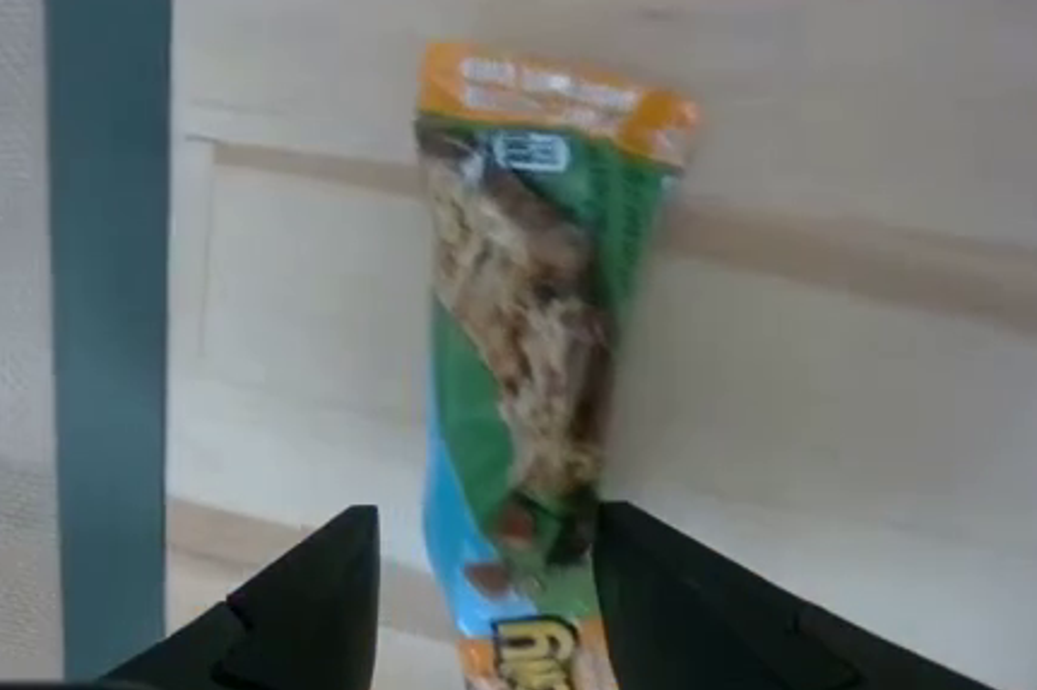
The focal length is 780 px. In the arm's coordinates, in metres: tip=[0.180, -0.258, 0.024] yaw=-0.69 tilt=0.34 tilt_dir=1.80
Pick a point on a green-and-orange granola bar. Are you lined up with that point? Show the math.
Green-and-orange granola bar: pixel (525, 378)
Where the gripper would land: (504, 527)
Error right in the picture ≈ 0.003 m
Error up in the picture ≈ 0.022 m
Picture right, in the arm's axes = (cos(yaw), sin(yaw)) = (cos(-0.69), sin(-0.69)) = (0.771, -0.637)
Picture up, in the arm's axes = (-sin(yaw), cos(yaw)) = (0.637, 0.771)
Move = error right · picture right + error up · picture up = 0.003 · (0.771, -0.637) + 0.022 · (0.637, 0.771) = (0.016, 0.015) m
New position = tip + move = (0.180, -0.258) + (0.016, 0.015) = (0.196, -0.243) m
Length of the move = √(0.016² + 0.015²) = 0.022 m
Lined up (within 0.02 m)? 0.022 ≥ 0.02, so no
